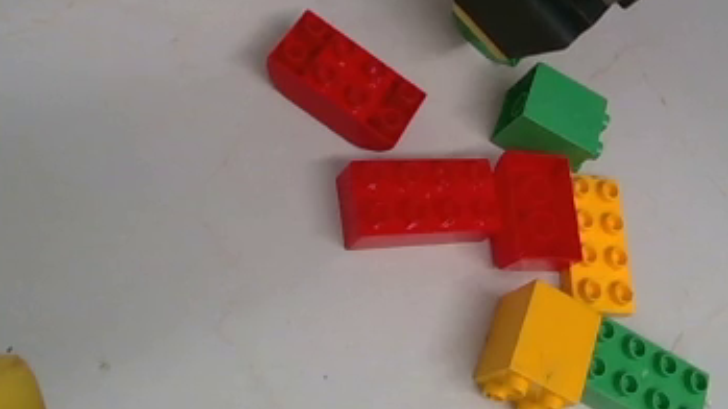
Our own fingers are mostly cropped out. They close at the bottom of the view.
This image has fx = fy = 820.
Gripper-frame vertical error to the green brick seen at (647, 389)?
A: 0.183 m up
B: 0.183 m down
B
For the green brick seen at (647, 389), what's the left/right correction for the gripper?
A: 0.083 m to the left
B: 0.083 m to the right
B
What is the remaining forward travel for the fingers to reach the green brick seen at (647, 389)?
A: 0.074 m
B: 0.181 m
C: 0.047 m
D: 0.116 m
B
